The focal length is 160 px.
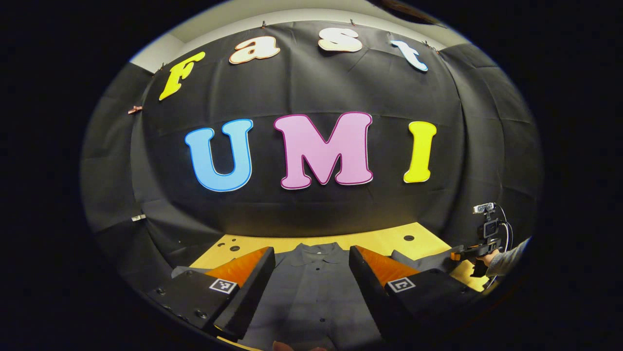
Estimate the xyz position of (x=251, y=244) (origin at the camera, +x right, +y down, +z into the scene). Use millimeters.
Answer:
(-296, 375, 673)

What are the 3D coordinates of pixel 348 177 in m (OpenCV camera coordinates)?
(0.141, -0.004, 0.574)

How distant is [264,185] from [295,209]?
0.560ft

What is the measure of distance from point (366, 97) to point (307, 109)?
0.230m

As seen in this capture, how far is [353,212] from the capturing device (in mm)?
637

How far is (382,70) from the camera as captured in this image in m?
0.442

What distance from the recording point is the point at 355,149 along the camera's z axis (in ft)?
1.774

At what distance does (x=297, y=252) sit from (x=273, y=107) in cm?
66.8

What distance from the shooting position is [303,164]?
0.567 m

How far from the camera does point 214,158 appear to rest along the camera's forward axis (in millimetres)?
557

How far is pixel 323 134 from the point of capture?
0.532 m

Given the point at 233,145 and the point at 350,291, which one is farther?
the point at 233,145

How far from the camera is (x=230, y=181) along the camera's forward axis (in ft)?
1.914

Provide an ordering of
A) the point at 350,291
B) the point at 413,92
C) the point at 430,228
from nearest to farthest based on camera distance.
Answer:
the point at 350,291 < the point at 413,92 < the point at 430,228

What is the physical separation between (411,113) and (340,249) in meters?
0.713

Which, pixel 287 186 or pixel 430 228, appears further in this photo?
pixel 430 228

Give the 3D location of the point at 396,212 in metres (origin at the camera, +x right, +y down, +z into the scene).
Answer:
(0.402, 0.181, 0.634)

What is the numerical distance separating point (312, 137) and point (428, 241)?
72.9cm

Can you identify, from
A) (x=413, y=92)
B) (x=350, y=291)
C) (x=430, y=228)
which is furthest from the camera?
(x=430, y=228)

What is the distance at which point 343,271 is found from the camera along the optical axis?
438mm

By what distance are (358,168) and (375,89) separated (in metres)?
0.366

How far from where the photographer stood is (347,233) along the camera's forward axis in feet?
2.253
